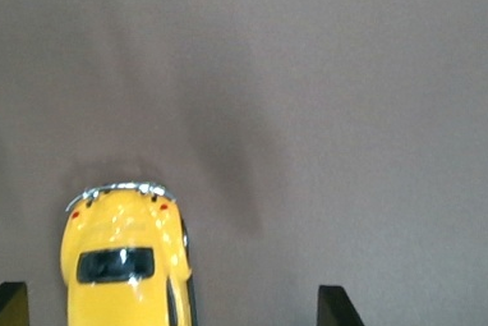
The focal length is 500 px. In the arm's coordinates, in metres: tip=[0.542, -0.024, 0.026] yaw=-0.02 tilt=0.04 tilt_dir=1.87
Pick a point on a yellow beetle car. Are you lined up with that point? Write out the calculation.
Yellow beetle car: at (133, 320)
Going straight down, the gripper lands at: (178, 290)
Gap right in the image ≈ -0.015 m
Gap up in the image ≈ -0.005 m
Image right, in the arm's axes = (cos(yaw), sin(yaw)) = (cos(-0.02), sin(-0.02)) = (1.000, -0.020)
Image up, in the arm's axes = (-sin(yaw), cos(yaw)) = (0.020, 1.000)
Move = gap right · image right + gap up · image up = -0.015 · (1.000, -0.020) + (-0.005) · (0.020, 1.000) = (-0.015, -0.005) m
New position = tip + move = (0.542, -0.024) + (-0.015, -0.005) = (0.527, -0.029) m
Length of the move = √((-0.015)² + (-0.005)²) = 0.016 m
Lined up (within 0.02 m)? 0.016 < 0.02, so yes
